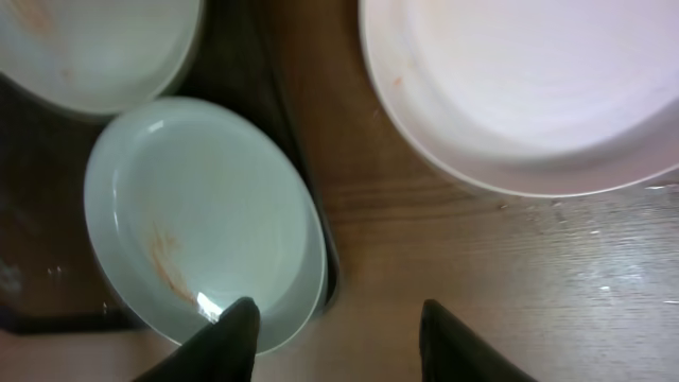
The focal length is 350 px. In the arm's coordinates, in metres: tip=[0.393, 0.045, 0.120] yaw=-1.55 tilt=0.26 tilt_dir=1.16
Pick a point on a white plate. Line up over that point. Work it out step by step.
White plate: pixel (520, 85)
Spot straight below the gripper: (387, 182)
Error right in the picture ≈ 0.065 m
Error up in the picture ≈ 0.059 m
Picture right, in the arm's axes = (cos(yaw), sin(yaw)) = (cos(-1.55), sin(-1.55)) = (0.021, -1.000)
Picture up, in the arm's axes = (-sin(yaw), cos(yaw)) = (1.000, 0.021)
Move = error right × picture right + error up × picture up = 0.065 × (0.021, -1.000) + 0.059 × (1.000, 0.021) = (0.060, -0.064) m
Target = tip + move = (0.393, 0.045) + (0.060, -0.064) = (0.453, -0.019) m
Distance to move = √(0.060² + (-0.064)²) = 0.088 m
Already lined up (within 0.02 m)? 0.088 ≥ 0.02, so no
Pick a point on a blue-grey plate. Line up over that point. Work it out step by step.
Blue-grey plate: pixel (202, 218)
Spot straight below the gripper: (387, 182)
Error right in the picture ≈ -0.135 m
Error up in the picture ≈ -0.037 m
Picture right, in the arm's axes = (cos(yaw), sin(yaw)) = (cos(-1.55), sin(-1.55)) = (0.021, -1.000)
Picture up, in the arm's axes = (-sin(yaw), cos(yaw)) = (1.000, 0.021)
Move = error right × picture right + error up × picture up = -0.135 × (0.021, -1.000) + (-0.037) × (1.000, 0.021) = (-0.040, 0.134) m
Target = tip + move = (0.393, 0.045) + (-0.040, 0.134) = (0.353, 0.179) m
Distance to move = √((-0.040)² + 0.134²) = 0.140 m
Already lined up (within 0.02 m)? 0.140 ≥ 0.02, so no
